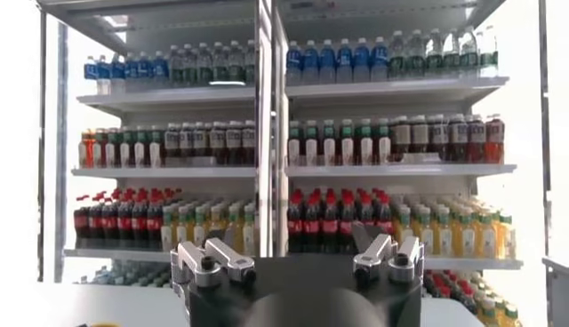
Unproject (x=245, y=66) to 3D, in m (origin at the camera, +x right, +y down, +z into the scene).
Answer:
(-0.185, -0.444, 1.297)

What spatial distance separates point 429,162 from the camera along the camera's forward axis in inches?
44.99

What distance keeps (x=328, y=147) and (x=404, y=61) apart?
0.469 meters

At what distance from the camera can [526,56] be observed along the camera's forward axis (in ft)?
4.293

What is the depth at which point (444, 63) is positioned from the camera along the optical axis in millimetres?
1175

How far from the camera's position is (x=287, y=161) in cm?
120.8

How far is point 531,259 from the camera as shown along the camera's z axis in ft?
3.809

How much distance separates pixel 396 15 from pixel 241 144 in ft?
3.145

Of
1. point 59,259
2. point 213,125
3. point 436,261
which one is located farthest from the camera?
point 59,259

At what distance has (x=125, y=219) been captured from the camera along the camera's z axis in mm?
1273

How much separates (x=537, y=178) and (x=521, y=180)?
0.060 meters

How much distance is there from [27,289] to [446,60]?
4.992 feet

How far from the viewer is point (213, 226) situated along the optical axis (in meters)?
1.228

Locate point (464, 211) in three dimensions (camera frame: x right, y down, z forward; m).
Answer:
(0.660, 0.167, 1.094)

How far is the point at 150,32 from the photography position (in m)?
1.562

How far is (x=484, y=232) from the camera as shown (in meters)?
1.064

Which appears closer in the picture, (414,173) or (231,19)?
(414,173)

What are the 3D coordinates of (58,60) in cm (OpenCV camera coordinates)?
(-156.1, -72.2, 198.7)

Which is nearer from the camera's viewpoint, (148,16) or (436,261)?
(436,261)

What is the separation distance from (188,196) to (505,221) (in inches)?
54.75

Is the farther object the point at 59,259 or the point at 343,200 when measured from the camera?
the point at 59,259

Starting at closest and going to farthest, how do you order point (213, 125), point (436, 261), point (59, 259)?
point (436, 261) < point (213, 125) < point (59, 259)

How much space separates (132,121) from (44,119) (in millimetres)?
460
